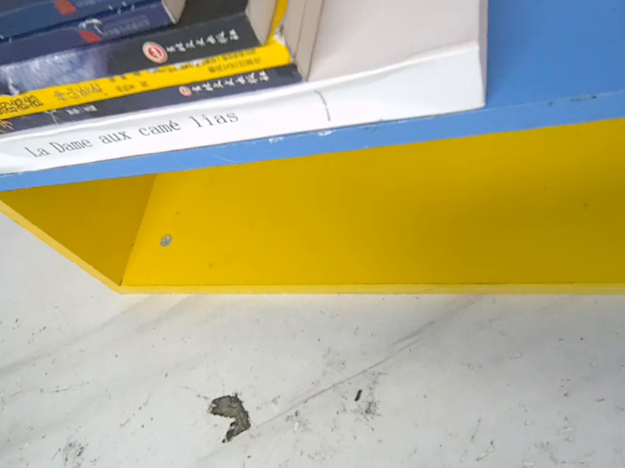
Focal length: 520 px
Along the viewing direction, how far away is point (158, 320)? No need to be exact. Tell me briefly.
It's roughly 375 millimeters from the lens.
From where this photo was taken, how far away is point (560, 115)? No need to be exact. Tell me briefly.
Roughly 182 millimeters.
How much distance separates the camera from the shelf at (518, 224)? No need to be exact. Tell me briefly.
The camera is 306 millimeters from the shelf at (518, 224).
